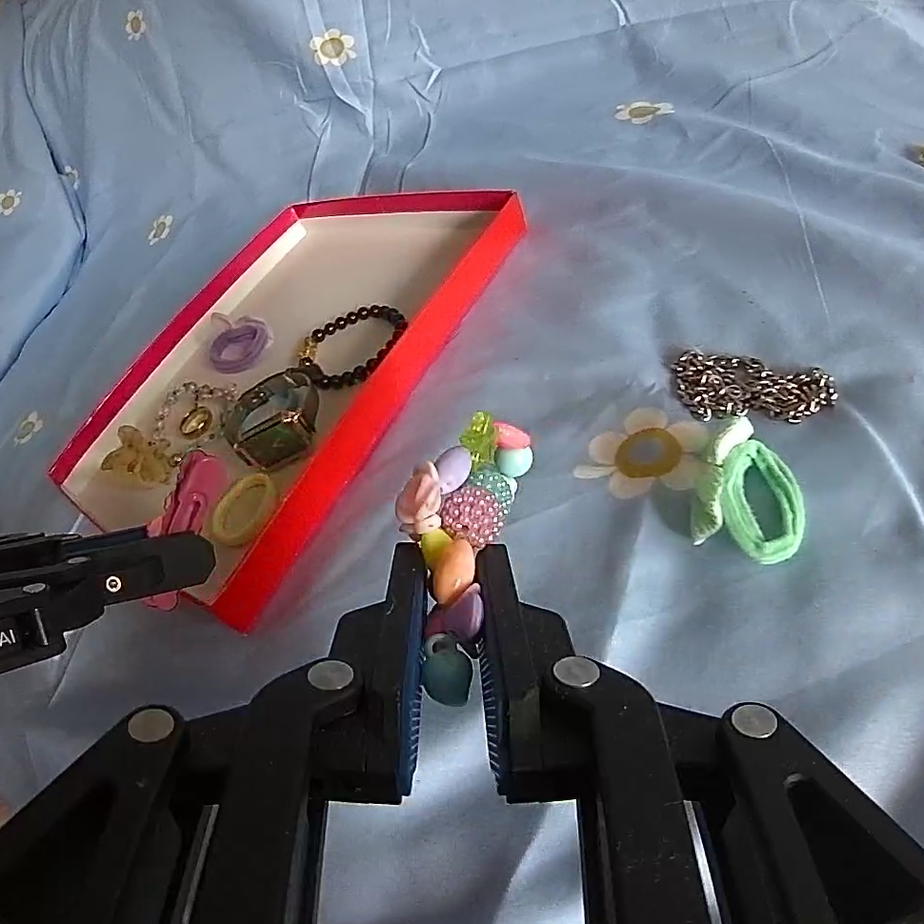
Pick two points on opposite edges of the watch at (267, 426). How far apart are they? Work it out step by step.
Real size ≈ 5.1 cm
Endpoints: (234, 449), (318, 393)
Size in the image = √((318 - 234)² + (449 - 393)²) = 101 px
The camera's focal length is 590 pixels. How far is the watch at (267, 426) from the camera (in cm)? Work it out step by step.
Depth = focal length × real size / size in the image = 590 × 5.1 / 101 = 29.8 cm
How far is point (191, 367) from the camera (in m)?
0.388
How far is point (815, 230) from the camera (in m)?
0.226
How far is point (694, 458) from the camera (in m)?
0.201
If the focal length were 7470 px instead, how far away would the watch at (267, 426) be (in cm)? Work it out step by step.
Depth = focal length × real size / size in the image = 7470 × 5.1 / 101 = 377.2 cm
